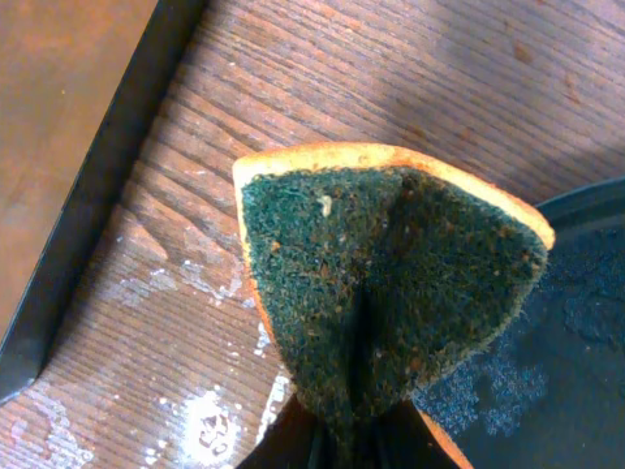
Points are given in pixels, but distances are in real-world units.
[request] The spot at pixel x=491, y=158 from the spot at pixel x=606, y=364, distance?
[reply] approx. 4.2 inches
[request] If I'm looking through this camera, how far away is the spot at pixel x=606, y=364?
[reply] approx. 7.1 inches
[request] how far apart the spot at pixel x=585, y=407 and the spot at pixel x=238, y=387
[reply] approx. 6.2 inches
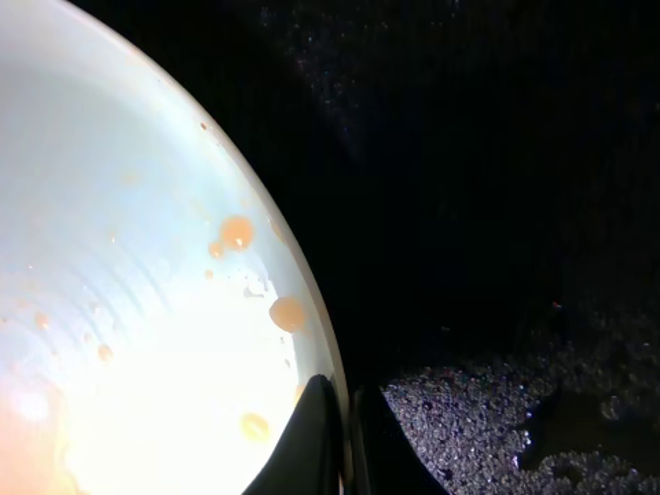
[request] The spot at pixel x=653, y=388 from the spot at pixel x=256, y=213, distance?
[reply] approx. 3.5 inches
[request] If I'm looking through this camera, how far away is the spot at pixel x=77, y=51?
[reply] approx. 3.7 inches
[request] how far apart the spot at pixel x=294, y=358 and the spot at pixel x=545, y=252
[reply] approx. 2.2 inches
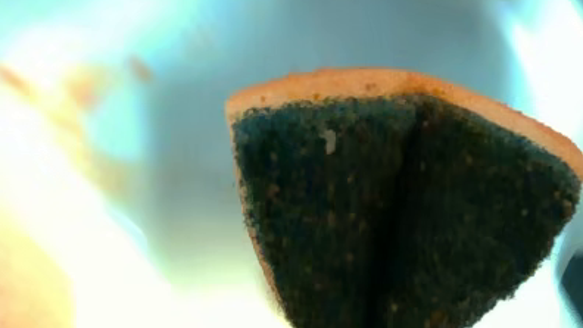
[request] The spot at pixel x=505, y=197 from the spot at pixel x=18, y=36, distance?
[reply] approx. 4.3 inches
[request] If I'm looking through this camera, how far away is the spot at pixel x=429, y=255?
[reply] approx. 2.6 inches
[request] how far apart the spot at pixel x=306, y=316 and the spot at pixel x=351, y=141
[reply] approx. 1.0 inches
